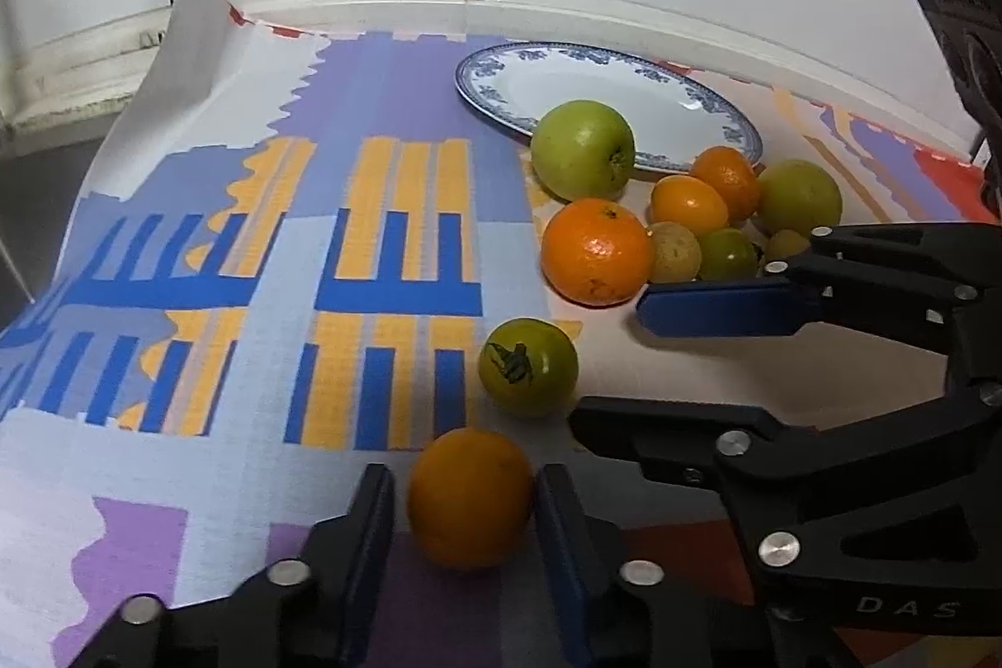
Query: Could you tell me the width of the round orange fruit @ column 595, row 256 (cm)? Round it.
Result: 4 centimeters
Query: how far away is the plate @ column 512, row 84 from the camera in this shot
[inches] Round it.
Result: 13 inches
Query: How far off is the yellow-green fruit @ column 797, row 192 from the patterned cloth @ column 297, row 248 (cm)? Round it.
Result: 24 centimeters
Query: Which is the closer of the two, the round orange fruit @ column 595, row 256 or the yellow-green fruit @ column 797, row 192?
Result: The round orange fruit
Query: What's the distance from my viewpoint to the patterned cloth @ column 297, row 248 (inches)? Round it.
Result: 8 inches
